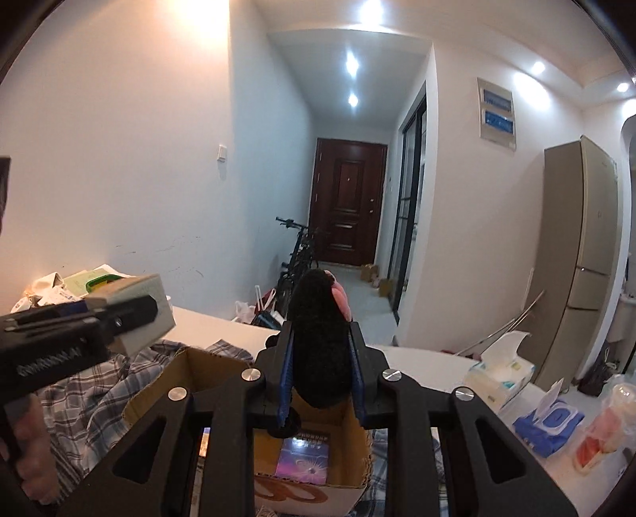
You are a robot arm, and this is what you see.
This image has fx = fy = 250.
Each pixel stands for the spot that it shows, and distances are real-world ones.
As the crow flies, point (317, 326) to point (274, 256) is 250 cm.
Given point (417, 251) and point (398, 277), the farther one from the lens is point (398, 277).
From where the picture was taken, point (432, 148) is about 136 cm away.
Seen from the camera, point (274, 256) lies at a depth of 256 cm.
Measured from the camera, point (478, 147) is 120 cm away.
